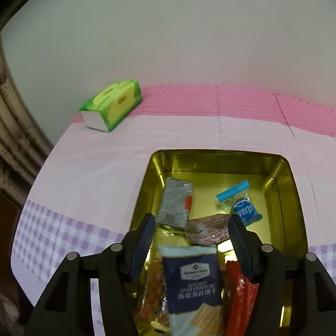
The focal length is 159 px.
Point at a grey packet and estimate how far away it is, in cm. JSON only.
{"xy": [175, 204], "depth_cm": 17.6}
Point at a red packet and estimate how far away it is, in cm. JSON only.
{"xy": [242, 289], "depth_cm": 11.2}
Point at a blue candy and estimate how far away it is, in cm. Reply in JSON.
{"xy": [243, 208], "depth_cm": 17.0}
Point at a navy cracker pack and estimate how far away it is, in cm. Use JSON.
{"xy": [193, 274], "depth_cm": 12.9}
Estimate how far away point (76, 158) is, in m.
0.271
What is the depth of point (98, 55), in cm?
31.1
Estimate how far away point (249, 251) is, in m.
0.073
